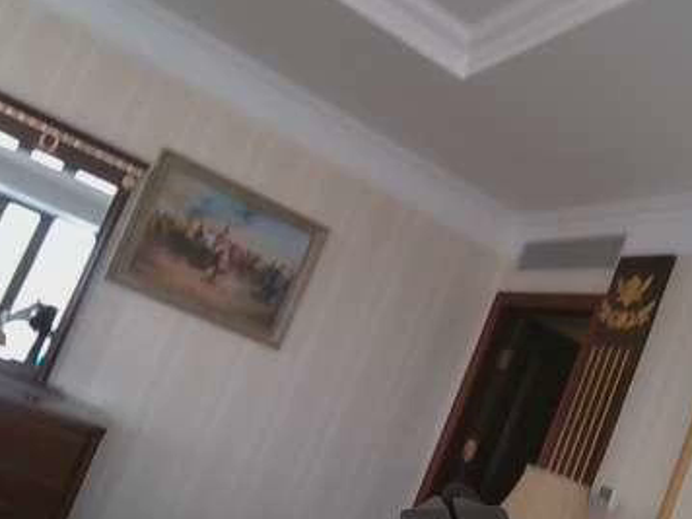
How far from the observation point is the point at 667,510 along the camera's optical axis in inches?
90.45

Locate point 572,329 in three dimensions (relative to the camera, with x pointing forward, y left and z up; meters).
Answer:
(3.306, -0.999, -0.308)

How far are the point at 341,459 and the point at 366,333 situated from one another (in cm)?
61.1

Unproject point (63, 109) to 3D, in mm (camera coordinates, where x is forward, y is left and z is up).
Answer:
(3192, 1110, 581)

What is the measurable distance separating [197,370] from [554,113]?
5.945 feet

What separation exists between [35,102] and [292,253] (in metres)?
1.180

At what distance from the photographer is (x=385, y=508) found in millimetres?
3637

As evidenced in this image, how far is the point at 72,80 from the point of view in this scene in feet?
10.524

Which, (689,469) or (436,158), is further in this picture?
(436,158)

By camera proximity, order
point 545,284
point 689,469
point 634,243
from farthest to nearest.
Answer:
point 545,284, point 634,243, point 689,469

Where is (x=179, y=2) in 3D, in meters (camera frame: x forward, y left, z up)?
(3.151, 0.638, 0.987)

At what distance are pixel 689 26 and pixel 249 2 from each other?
5.148 ft

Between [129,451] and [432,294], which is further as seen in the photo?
[432,294]

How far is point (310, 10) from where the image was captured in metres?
2.766

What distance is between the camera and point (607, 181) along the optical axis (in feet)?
10.030

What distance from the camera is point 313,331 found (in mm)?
3540

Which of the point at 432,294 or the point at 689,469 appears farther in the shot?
the point at 432,294

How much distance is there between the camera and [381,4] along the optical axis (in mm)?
2619

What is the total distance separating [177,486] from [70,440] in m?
0.725

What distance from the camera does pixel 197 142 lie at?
3375 millimetres

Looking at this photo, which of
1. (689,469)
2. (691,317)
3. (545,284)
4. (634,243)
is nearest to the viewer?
(689,469)

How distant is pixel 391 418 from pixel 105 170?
169.4 cm

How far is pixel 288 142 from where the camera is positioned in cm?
352.1
